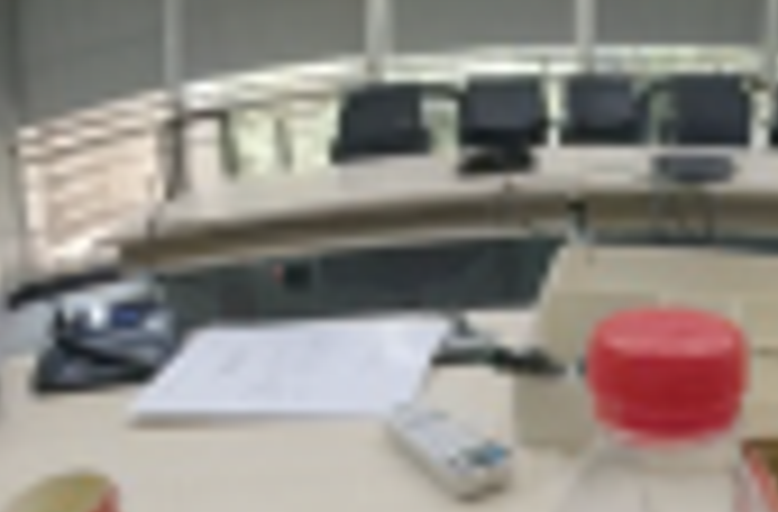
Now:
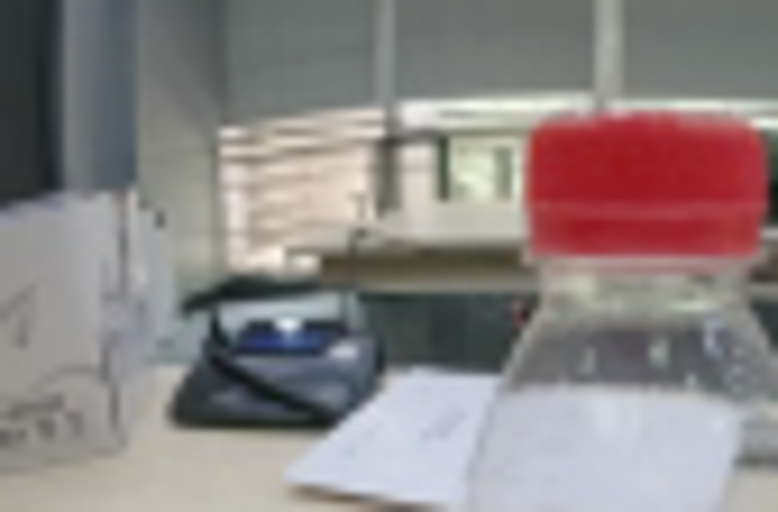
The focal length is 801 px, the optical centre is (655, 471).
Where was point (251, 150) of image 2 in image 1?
[48, 147]
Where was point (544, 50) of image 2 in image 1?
[319, 19]
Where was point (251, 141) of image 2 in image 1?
[48, 138]
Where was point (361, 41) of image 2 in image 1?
[148, 28]
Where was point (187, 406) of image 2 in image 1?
[47, 379]
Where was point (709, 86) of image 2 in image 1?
[478, 38]
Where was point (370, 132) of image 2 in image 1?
[158, 115]
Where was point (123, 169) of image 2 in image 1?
out of view
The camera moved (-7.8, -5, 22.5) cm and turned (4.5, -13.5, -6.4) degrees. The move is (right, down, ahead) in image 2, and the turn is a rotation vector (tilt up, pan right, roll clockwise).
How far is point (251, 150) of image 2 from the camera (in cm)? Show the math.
Match in image 1: (48, 147)
Lens distortion: too large to triangulate
Depth by eye ≈ 453.5 cm
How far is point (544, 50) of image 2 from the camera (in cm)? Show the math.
Match in image 1: (319, 19)
Lens distortion: too large to triangulate
Depth by eye ≈ 441.0 cm
